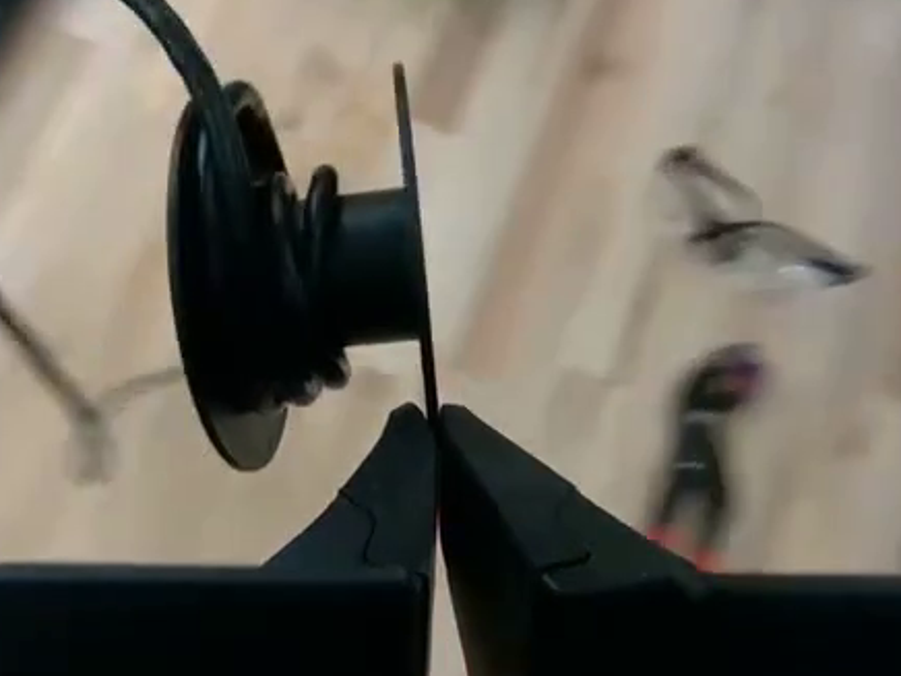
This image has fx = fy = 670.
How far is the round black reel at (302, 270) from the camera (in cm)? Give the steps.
True span ~ 4.4 cm
Edges: (170, 284), (422, 258)
Span in pixels = sqrt((422 - 170)**2 + (284 - 258)**2) = 253 px
Depth = focal length * true span / span in pixels = 670 * 4.4 / 253 = 11.7 cm
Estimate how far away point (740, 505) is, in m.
0.452
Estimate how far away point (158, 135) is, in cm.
46.8
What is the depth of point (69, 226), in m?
0.447
